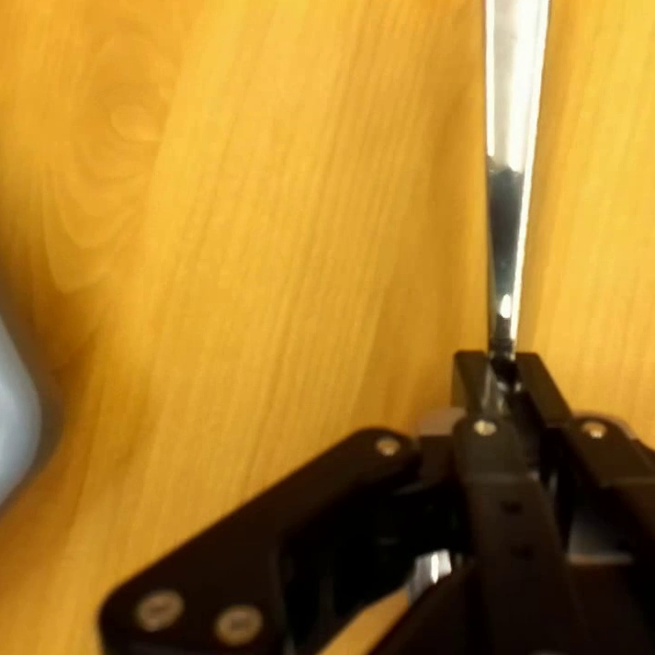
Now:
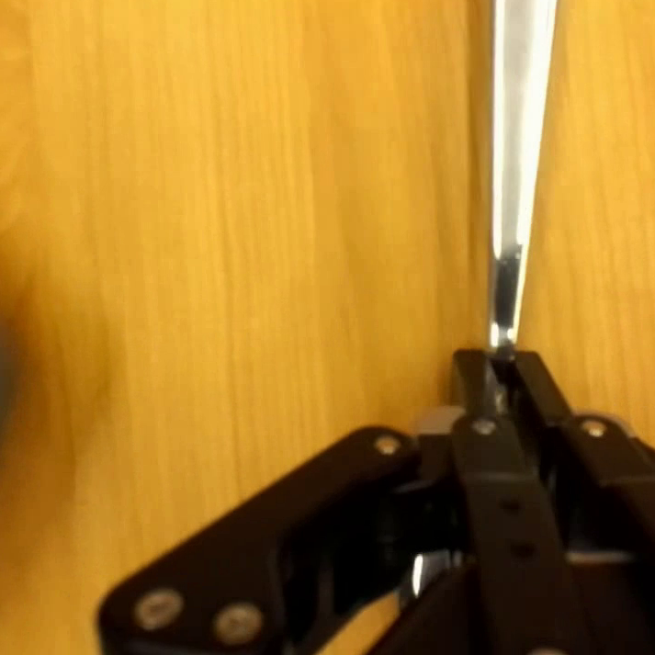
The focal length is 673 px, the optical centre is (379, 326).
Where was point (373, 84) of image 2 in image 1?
[457, 269]
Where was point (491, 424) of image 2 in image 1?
on the gripper
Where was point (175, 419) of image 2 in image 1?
[182, 509]
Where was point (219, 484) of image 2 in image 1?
hidden
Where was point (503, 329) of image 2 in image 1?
moved
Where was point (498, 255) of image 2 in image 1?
hidden
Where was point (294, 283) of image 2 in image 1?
[330, 421]
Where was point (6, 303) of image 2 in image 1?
[63, 352]
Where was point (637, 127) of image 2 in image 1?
out of view
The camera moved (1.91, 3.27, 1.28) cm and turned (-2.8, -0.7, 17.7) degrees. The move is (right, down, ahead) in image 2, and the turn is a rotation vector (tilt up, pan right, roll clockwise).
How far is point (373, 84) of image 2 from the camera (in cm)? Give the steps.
In image 1: (457, 269)
Lens distortion: small
With the camera's turn undone = (457, 269) rotated by (2.8, 0.7, -17.7) degrees = (439, 214)
Parallax in y = 214 − 84 = 130 px
Pixels from centre = 214 − 326 = -112 px
Depth = (focal length × move down − pixels from centre × move ahead) ÷ parallax = (673 × 3.27 − (-112) × 1.28) ÷ 130 = (2200.71 − (-143.36)) ÷ 130 = 2344.07 ÷ 130 = 18.0 cm
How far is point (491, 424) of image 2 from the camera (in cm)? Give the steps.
In image 1: it moves with the camera, so can't triangulate
Depth ≈ 12.6 cm
